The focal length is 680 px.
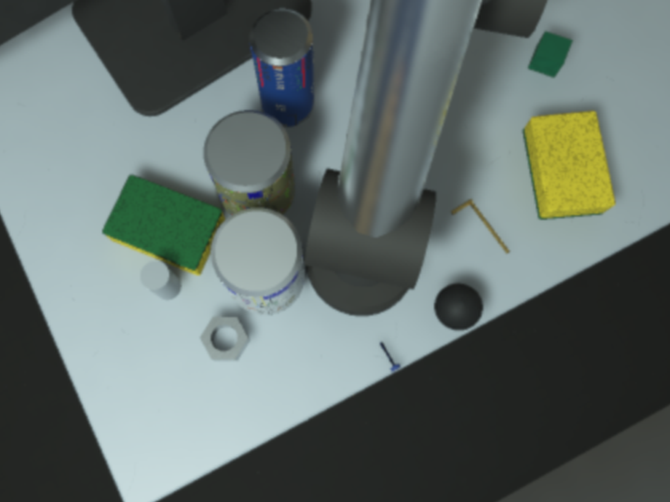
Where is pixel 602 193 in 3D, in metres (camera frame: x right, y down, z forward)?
(0.242, -0.053, 0.646)

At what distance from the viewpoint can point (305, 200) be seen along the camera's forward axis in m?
0.67

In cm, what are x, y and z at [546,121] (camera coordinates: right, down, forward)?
(19.8, -12.2, 66.1)

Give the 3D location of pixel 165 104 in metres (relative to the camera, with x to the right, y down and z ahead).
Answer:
(-0.173, -0.149, 0.681)

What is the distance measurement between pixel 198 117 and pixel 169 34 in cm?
9.6

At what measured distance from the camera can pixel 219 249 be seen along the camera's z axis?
0.54 meters

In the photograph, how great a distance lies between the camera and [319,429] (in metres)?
1.51

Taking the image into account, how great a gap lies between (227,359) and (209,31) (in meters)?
0.34

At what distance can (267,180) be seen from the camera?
55.9 centimetres

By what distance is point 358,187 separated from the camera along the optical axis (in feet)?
1.54

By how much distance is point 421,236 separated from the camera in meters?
0.49

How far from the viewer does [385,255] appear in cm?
50.0

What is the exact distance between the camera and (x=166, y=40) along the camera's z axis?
0.70 m

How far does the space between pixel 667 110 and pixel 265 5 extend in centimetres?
41.5

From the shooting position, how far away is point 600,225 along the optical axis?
2.201 feet
